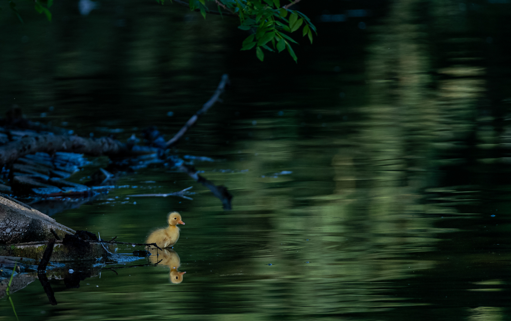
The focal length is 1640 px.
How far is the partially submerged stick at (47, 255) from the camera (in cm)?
1491.4
